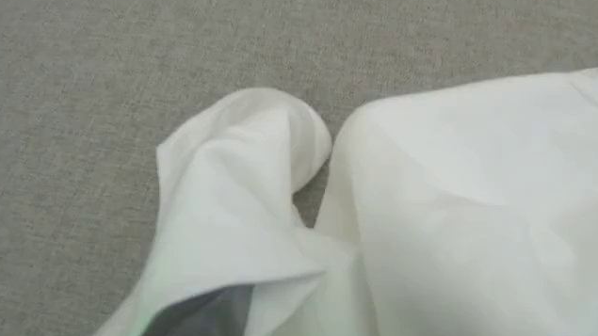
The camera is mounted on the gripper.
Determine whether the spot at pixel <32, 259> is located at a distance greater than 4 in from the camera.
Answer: Yep
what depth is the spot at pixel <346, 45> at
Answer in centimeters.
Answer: ~19.5 cm
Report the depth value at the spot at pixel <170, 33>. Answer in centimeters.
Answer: ~20.7 cm
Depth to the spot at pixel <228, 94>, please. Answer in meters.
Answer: ~0.186 m
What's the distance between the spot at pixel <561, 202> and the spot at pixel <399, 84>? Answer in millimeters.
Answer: ~75 mm
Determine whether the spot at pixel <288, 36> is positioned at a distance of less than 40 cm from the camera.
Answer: Yep
